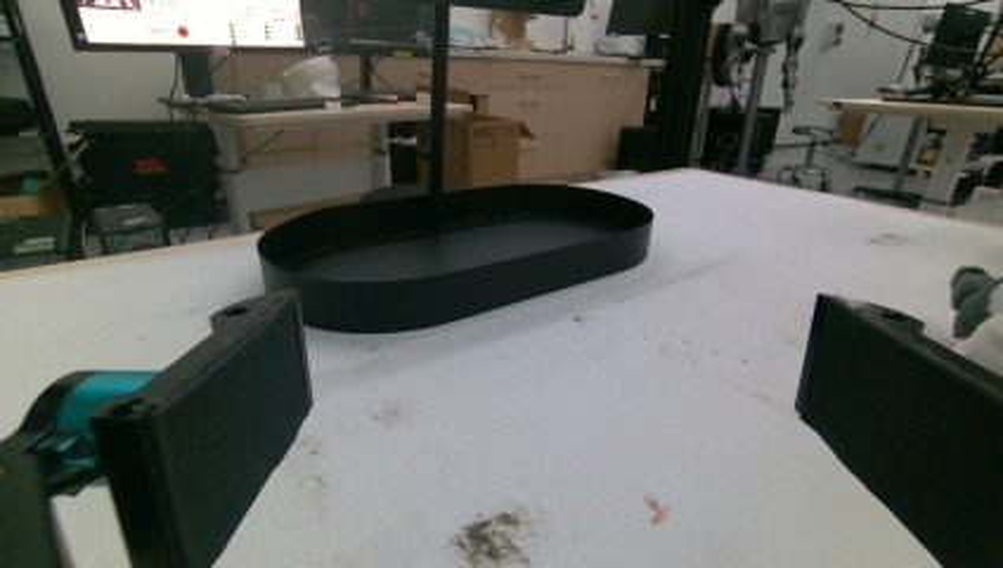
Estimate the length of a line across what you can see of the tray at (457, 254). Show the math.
Real size ≈ 25.8 cm
Edges: (262, 280), (650, 235)
Size in the image = sqrt((650 - 262)^2 + (280 - 235)^2) = 391 px
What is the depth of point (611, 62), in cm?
314.6
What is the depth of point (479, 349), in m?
0.262
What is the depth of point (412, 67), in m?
2.217
